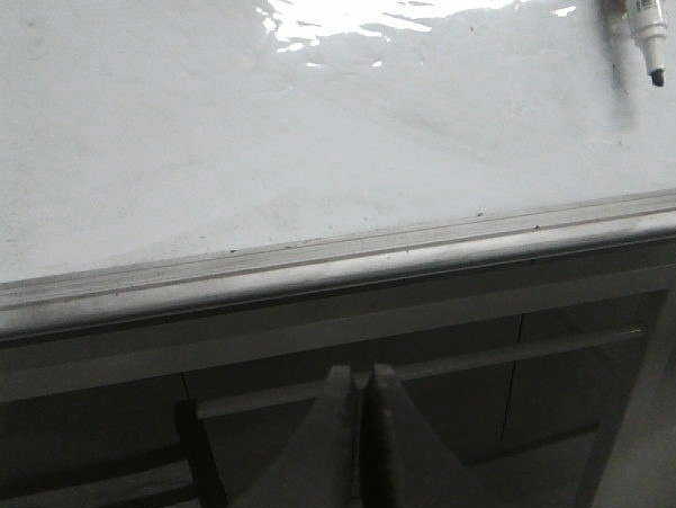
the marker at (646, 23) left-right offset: 0.135 m right.
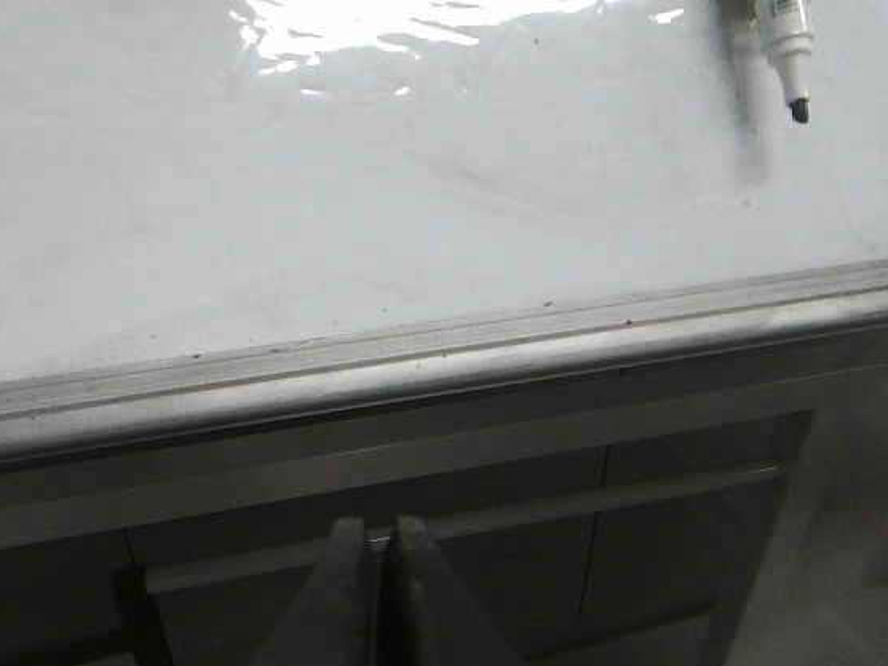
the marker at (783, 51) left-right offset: 0.135 m right.
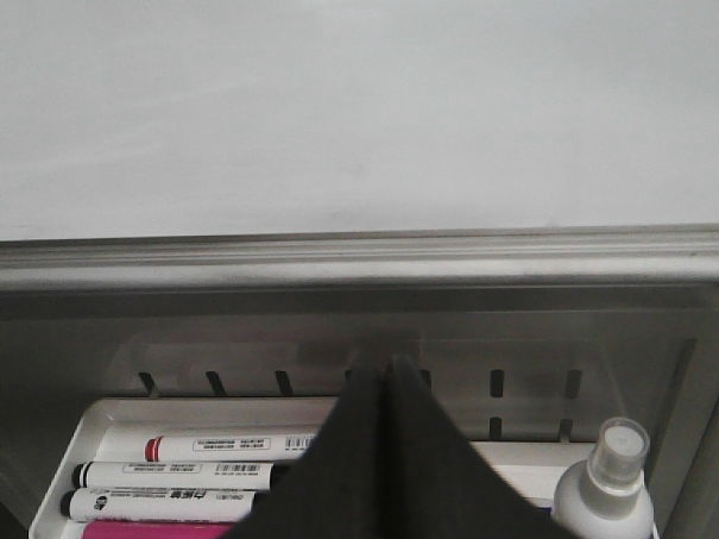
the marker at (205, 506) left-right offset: 0.091 m left.
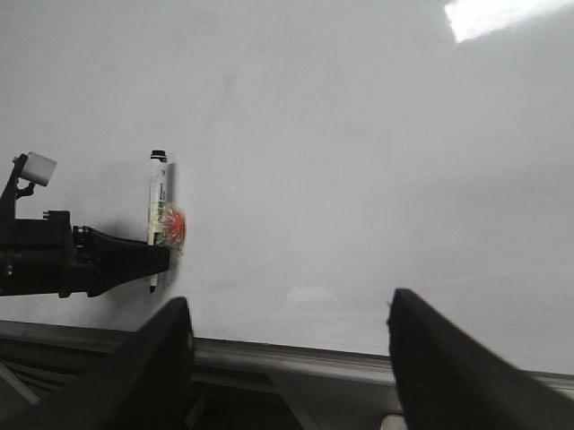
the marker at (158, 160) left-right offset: 0.128 m left.
